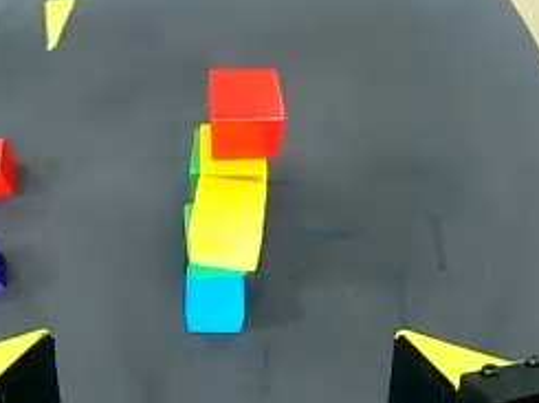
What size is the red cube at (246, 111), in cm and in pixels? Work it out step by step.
Real span ≈ 3.8 cm
Endpoints: (245, 71), (249, 157)
Apparent span = √((249 − 245)² + (157 − 71)²) = 86 px
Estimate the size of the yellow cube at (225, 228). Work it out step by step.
Real span ≈ 3.8 cm
Endpoints: (220, 267), (233, 180)
Apparent span = √((233 − 220)² + (267 − 180)²) = 88 px
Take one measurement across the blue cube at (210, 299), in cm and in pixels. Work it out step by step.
Real span ≈ 3.1 cm
Endpoints: (185, 299), (245, 299)
Apparent span = 245 − 185 = 60 px
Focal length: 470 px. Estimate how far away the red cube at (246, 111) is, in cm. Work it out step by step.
Depth = focal length × real span / apparent span = 470 × 3.8 / 86 = 20.8 cm
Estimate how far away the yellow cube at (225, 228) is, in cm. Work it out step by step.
Depth = focal length × real span / apparent span = 470 × 3.8 / 88 = 20.3 cm
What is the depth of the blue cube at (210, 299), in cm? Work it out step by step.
Depth = focal length × real span / apparent span = 470 × 3.1 / 60 = 24.3 cm
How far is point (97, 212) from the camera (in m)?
0.294
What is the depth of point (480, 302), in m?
0.263
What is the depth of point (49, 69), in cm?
37.2
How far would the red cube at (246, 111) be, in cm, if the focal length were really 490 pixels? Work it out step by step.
Depth = focal length × real span / apparent span = 490 × 3.8 / 86 = 21.7 cm
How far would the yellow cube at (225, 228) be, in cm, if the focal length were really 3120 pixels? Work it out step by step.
Depth = focal length × real span / apparent span = 3120 × 3.8 / 88 = 134.7 cm
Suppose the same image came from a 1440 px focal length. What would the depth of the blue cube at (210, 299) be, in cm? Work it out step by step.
Depth = focal length × real span / apparent span = 1440 × 3.1 / 60 = 74.4 cm
